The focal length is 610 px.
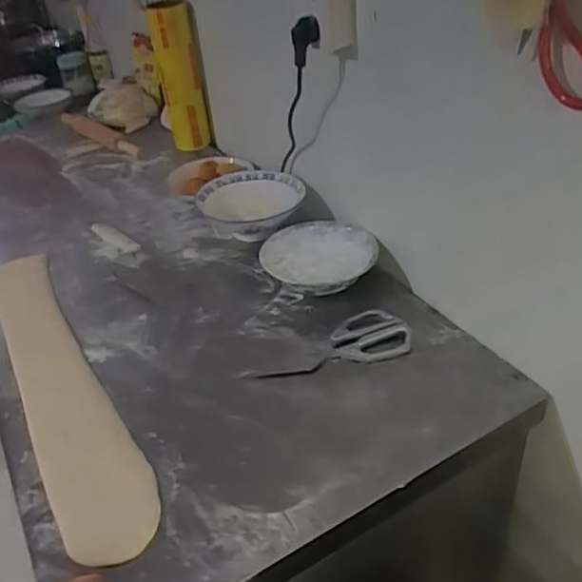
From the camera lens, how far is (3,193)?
51.21 inches

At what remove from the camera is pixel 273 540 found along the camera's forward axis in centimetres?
61.5

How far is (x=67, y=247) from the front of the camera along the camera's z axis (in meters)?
1.097

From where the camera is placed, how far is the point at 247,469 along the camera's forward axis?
68.3 cm

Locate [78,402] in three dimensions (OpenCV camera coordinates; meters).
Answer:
(-0.273, 0.144, 0.782)

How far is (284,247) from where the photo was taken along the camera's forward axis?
956mm

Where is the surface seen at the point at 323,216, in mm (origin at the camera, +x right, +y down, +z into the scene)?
(55, -125, 1017)

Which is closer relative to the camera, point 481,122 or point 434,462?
point 434,462

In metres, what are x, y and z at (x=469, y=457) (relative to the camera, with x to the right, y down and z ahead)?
(0.206, 0.193, 0.703)

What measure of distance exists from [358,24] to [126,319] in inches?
20.99

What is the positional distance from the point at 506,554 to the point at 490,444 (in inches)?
9.95

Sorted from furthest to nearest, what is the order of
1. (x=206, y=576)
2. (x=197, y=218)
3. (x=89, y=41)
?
(x=89, y=41), (x=197, y=218), (x=206, y=576)

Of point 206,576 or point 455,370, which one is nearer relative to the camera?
point 206,576

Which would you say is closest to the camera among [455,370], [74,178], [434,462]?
[434,462]

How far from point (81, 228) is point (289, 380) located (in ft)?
1.842

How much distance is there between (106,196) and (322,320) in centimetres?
58.0

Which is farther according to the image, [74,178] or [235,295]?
[74,178]

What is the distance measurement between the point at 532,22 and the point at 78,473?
2.217ft

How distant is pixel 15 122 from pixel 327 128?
983 millimetres

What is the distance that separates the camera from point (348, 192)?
46.57 inches

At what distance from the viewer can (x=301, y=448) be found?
70.6cm

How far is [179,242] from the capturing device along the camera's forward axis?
107.5cm

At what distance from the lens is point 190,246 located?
106.3 centimetres
